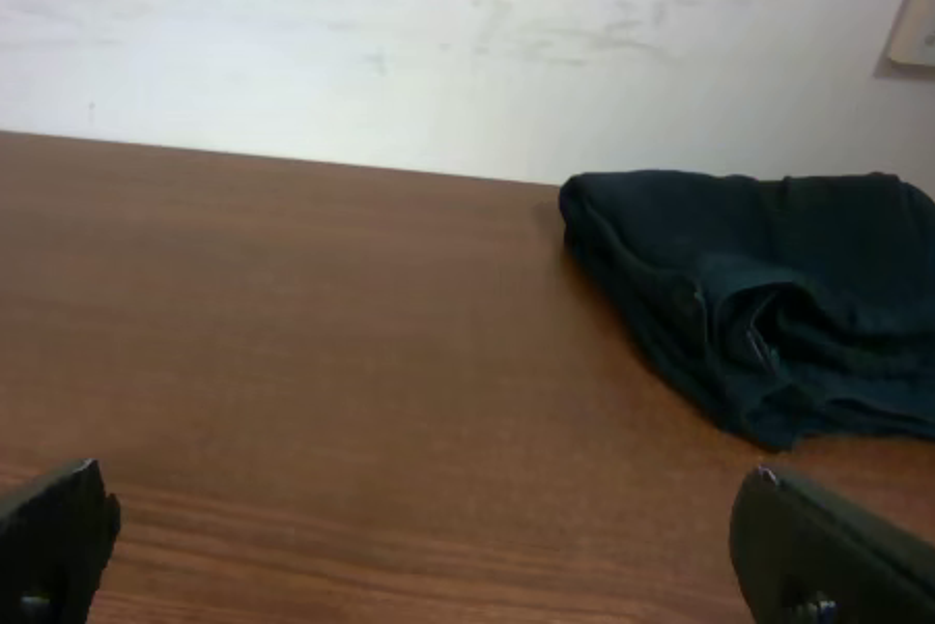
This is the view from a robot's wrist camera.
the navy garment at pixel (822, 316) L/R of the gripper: right
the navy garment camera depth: 36 centimetres
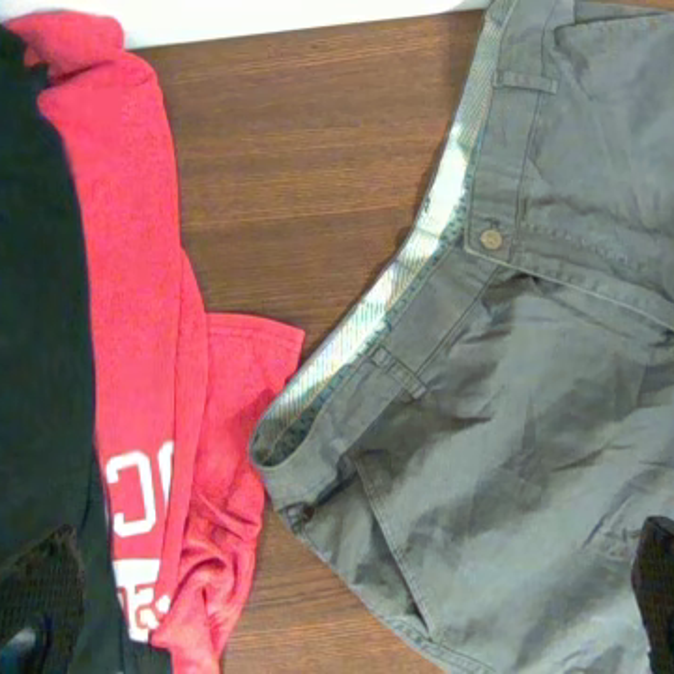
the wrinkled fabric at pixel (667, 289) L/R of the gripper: right
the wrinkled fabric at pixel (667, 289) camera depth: 44 centimetres
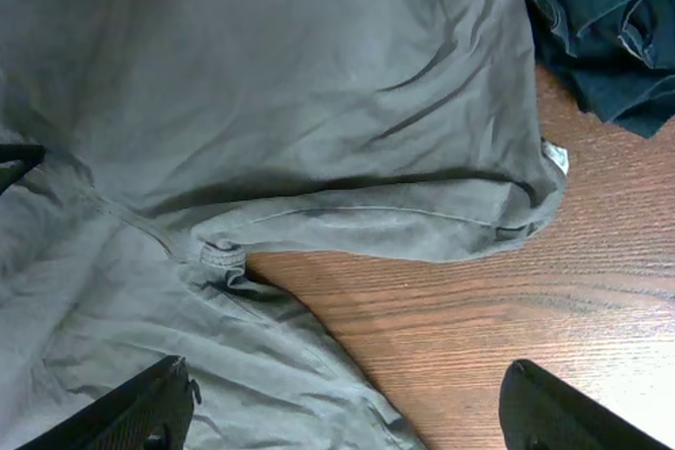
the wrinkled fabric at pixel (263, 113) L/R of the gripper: left
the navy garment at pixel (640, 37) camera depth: 21 centimetres
